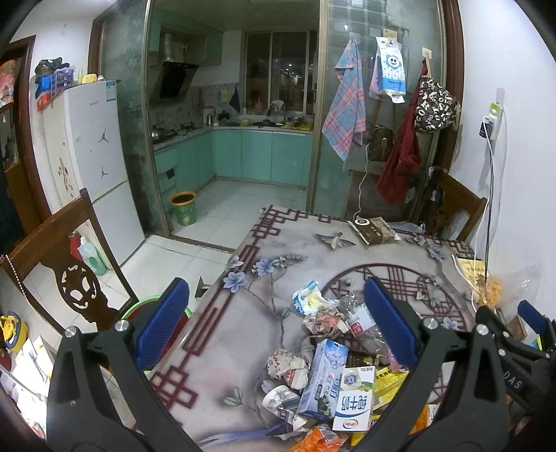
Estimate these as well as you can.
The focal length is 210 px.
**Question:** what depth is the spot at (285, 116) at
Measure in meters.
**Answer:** 2.72 m

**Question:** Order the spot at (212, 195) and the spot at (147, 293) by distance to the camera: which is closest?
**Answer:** the spot at (147, 293)

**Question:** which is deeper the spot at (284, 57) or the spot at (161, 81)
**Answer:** the spot at (284, 57)

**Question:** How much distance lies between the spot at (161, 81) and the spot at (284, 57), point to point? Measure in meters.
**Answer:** 1.72 m

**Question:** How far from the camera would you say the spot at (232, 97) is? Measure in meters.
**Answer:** 2.81 m

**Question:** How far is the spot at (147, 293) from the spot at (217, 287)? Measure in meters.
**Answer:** 1.14 m

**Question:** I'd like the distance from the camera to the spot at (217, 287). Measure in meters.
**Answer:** 0.48 m

